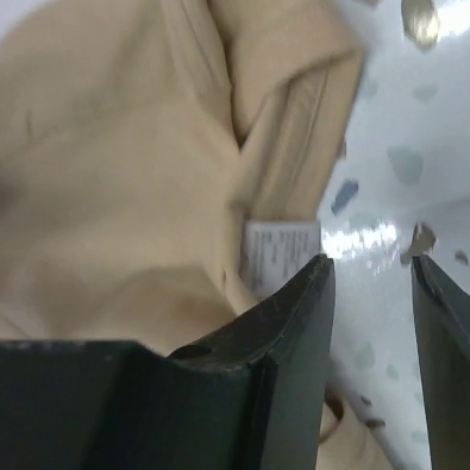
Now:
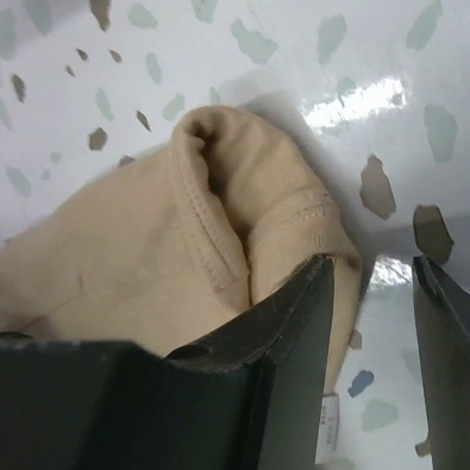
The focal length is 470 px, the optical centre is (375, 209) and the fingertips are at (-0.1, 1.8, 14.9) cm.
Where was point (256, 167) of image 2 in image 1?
out of view
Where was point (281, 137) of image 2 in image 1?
out of view
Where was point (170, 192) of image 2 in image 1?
out of view
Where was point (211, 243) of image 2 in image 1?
[196, 42]
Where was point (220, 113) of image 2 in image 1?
out of view
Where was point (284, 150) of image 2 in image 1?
out of view
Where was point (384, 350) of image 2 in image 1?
[370, 156]
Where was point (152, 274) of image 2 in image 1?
[122, 103]
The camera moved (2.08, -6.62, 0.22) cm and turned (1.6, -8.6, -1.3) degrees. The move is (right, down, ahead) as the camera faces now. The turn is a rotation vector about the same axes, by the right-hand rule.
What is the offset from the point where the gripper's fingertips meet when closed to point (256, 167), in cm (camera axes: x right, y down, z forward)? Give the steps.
Match in image 1: out of view, so can't triangulate
Depth by eye ≈ 15.5 cm
Right of the camera = (x - centre x) × depth / focal length = (256 - 375) × 15.5 / 470 = -3.9 cm
Down from the camera = (y - centre y) × depth / focal length = (167 - 209) × 15.5 / 470 = -1.4 cm
From the fingertips = (right, down, depth) - fingertips = (-3.9, -1.4, 15.5) - (-0.1, 1.8, 14.9) = (-3.8, -3.2, 0.6) cm
Would closing now pinch that exact spot? no
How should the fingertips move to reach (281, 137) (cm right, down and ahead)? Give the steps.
Match in image 1: out of view, so can't triangulate
Depth by eye ≈ 15.4 cm
Right of the camera = (x - centre x) × depth / focal length = (281 - 375) × 15.4 / 470 = -3.1 cm
Down from the camera = (y - centre y) × depth / focal length = (137 - 209) × 15.4 / 470 = -2.4 cm
From the fingertips = (right, down, depth) - fingertips = (-3.1, -2.4, 15.4) - (-0.1, 1.8, 14.9) = (-3.0, -4.2, 0.5) cm
Would closing now pinch that exact spot? no
